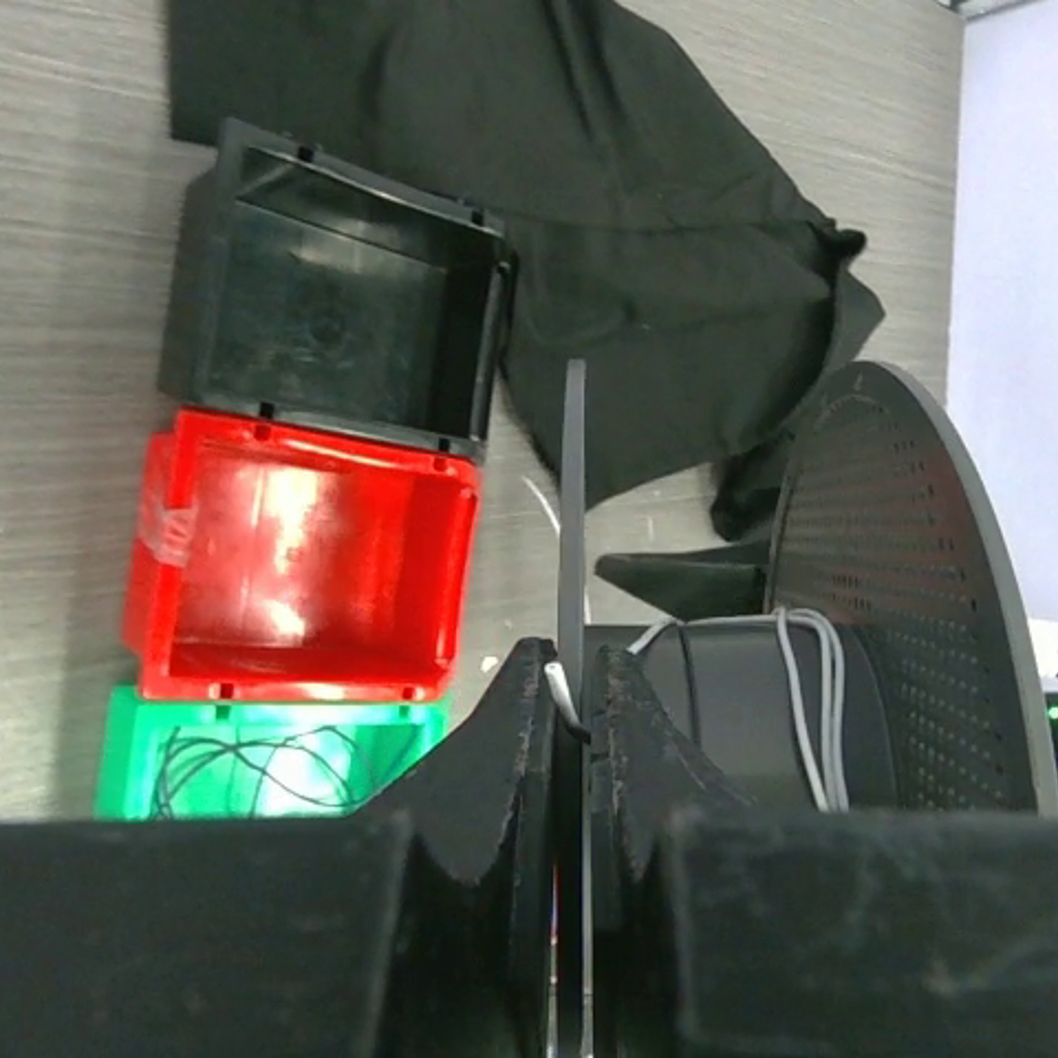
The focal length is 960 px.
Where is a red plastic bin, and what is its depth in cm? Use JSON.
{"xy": [300, 549], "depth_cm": 50.4}
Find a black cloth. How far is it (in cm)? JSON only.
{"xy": [534, 109], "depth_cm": 54.8}
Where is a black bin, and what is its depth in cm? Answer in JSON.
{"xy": [340, 298], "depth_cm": 50.2}
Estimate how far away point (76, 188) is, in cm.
42.1
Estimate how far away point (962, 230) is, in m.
0.903
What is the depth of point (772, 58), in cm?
69.9
